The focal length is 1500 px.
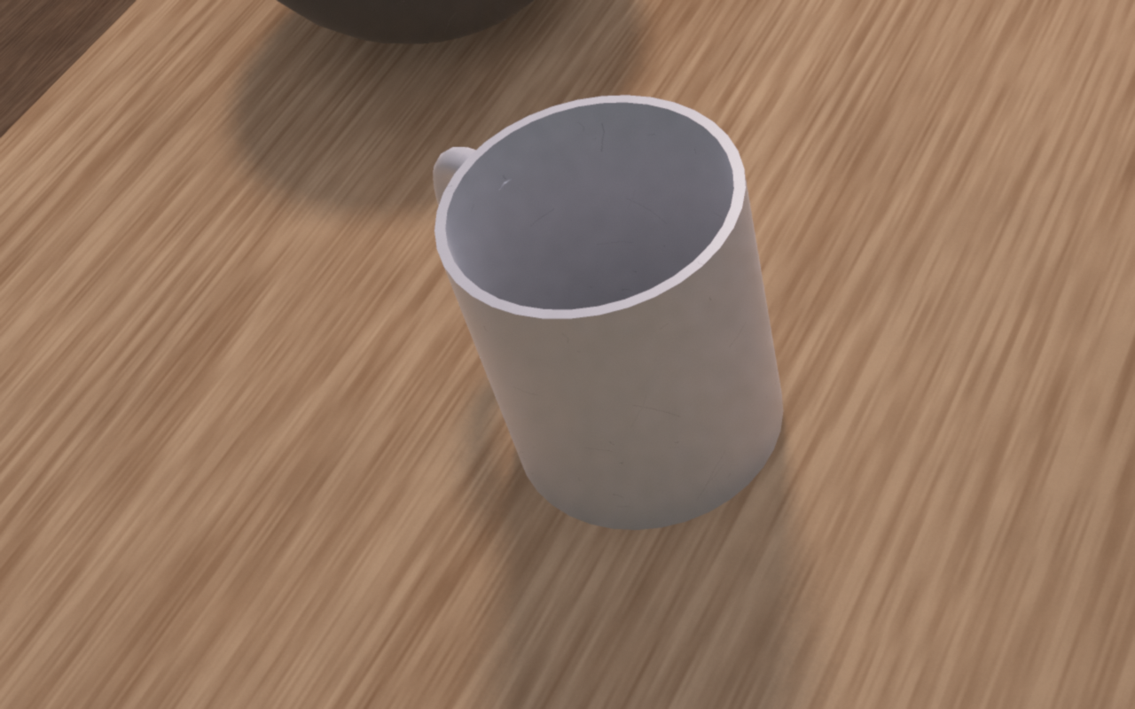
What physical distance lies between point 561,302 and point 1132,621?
0.192 meters

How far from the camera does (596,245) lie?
46.5 cm

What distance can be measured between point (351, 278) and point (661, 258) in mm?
128

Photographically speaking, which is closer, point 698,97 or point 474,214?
point 474,214

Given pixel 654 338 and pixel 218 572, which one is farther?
pixel 218 572

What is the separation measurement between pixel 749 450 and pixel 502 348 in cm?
8.6

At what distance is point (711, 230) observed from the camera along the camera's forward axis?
1.457 ft

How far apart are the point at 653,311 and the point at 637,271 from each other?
0.102 metres

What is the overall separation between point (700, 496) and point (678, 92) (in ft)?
0.634

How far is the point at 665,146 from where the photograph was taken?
429mm

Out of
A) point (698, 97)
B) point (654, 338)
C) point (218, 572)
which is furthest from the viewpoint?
point (698, 97)

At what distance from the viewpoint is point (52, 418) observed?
524 mm

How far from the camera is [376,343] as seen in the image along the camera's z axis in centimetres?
51.5

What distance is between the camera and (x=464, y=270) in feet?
1.373

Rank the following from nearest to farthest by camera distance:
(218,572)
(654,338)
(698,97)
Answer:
(654,338)
(218,572)
(698,97)

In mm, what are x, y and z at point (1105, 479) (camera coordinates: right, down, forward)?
(150, 35, 419)

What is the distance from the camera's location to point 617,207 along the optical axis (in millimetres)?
454

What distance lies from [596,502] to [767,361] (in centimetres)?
6.4

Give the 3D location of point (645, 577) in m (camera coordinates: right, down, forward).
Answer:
(0.022, 0.064, 0.431)

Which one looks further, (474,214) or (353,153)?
(353,153)

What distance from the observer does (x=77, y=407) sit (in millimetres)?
525

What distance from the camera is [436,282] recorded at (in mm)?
528

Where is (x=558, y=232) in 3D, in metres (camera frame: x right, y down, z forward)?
(-0.003, -0.037, 0.456)
